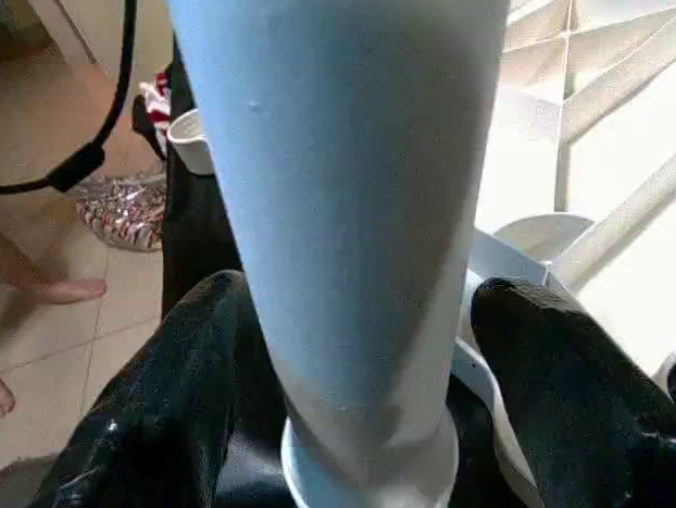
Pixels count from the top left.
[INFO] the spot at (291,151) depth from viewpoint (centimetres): 5
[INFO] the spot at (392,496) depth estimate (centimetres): 9
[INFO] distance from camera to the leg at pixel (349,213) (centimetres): 6
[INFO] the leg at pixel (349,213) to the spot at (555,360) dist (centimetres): 5
